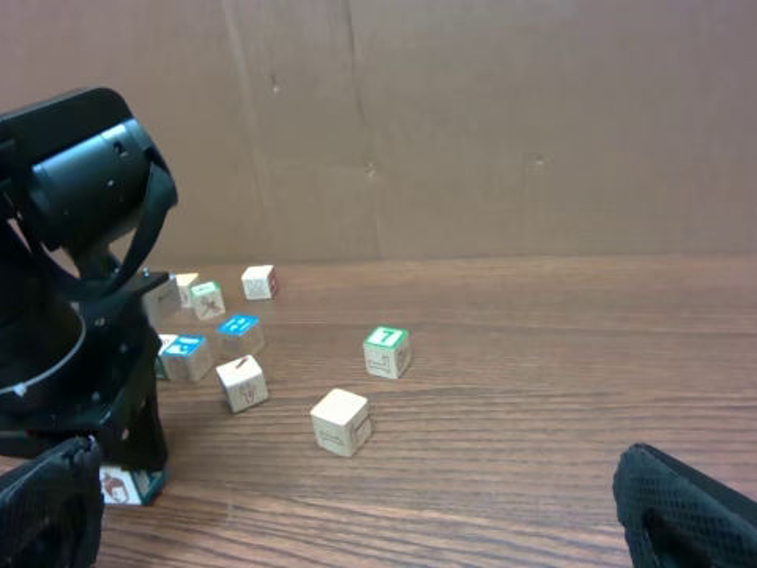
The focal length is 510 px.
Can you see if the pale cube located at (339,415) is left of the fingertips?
Yes

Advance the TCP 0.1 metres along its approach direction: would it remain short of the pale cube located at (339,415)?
Yes

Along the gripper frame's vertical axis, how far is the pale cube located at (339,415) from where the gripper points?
Down: 0.154 metres

